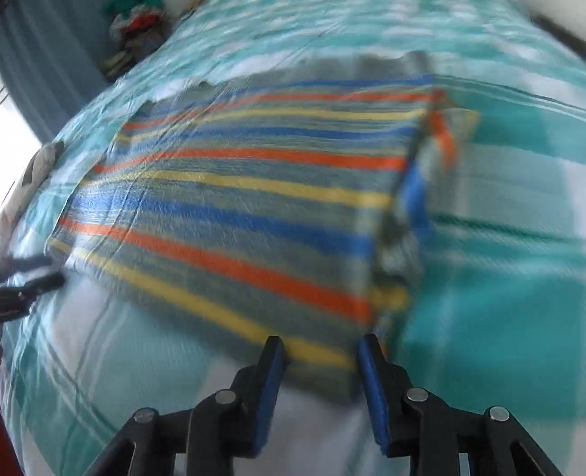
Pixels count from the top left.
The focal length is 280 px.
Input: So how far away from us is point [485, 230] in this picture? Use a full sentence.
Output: Point [485, 230] lies at roughly 10.8 cm from the camera.
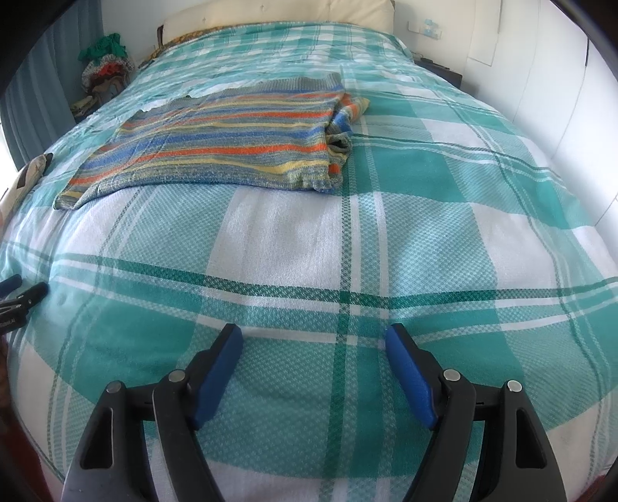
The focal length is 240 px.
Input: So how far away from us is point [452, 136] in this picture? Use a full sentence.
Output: Point [452, 136] lies at roughly 20.8 cm from the camera.
